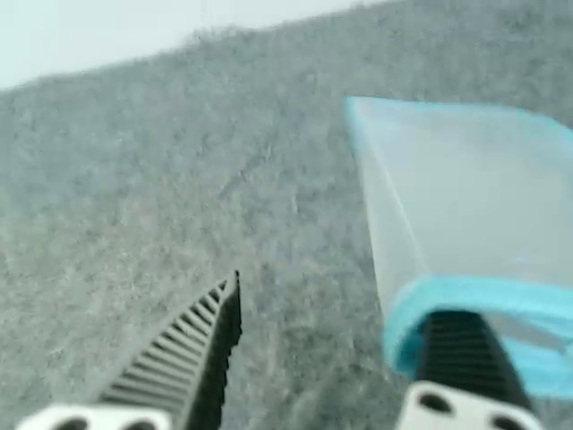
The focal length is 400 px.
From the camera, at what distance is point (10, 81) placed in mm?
382

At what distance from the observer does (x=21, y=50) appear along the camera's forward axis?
36.8 centimetres

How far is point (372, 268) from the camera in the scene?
0.723 ft

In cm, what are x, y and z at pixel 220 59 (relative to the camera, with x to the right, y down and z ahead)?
(-6.2, -15.0, 38.6)

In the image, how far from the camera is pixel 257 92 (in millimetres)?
347

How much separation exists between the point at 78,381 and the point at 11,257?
10.3cm

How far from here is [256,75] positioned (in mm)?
364

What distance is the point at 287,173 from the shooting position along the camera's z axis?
0.909 ft

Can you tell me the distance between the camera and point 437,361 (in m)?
0.09

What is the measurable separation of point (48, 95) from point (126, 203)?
176 mm

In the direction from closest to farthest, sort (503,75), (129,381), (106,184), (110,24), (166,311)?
(129,381) < (166,311) < (106,184) < (503,75) < (110,24)

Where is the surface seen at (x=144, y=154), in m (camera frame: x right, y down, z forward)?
(-0.107, -0.047, 0.306)

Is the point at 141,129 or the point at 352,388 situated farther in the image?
the point at 141,129

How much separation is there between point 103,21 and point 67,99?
0.267ft

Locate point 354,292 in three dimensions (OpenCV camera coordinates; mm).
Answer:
(36, 40, 212)

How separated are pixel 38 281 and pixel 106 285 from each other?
0.140 ft

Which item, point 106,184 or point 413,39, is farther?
point 413,39

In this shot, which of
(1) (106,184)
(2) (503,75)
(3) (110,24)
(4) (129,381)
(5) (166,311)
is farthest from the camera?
(3) (110,24)

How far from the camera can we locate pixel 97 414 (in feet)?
0.24

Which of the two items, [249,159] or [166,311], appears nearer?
[166,311]

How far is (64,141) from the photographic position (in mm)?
324

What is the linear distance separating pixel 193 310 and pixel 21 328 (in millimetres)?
166

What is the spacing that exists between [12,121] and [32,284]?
0.18 meters
